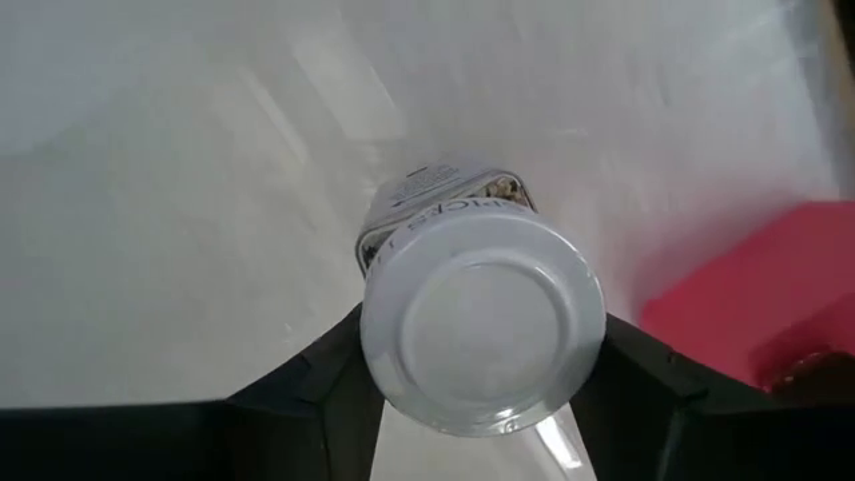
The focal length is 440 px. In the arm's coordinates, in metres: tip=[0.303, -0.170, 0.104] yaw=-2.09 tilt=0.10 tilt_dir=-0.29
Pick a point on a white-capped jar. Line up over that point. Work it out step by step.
White-capped jar: at (480, 329)
Spot straight below the gripper: (476, 314)
Gap right in the image ≈ -0.001 m
Gap up in the image ≈ 0.010 m (measured in the arm's xy plane; from this camera angle, the point appears below the landing spot)
Image right, in the arm's axes = (cos(yaw), sin(yaw)) = (cos(-2.09), sin(-2.09)) = (-0.496, -0.868)
Image up, in the arm's axes = (-sin(yaw), cos(yaw)) = (0.868, -0.496)
Move = gap right × image right + gap up × image up = -0.001 × (-0.496, -0.868) + 0.010 × (0.868, -0.496) = (0.009, -0.004) m
New position = tip + move = (0.303, -0.170) + (0.009, -0.004) = (0.312, -0.174) m
Distance to move = √(0.009² + (-0.004)²) = 0.010 m
Already lined up (within 0.02 m)? 0.010 < 0.02, so yes
